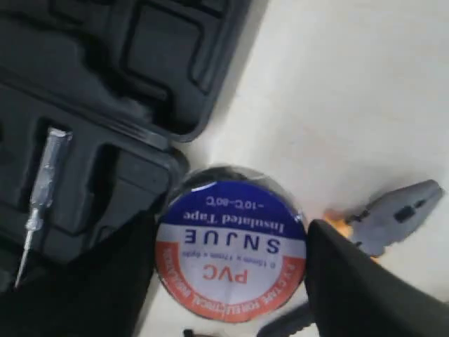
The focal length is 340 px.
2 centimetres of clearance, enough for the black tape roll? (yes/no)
no
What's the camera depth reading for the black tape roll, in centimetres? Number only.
11.5
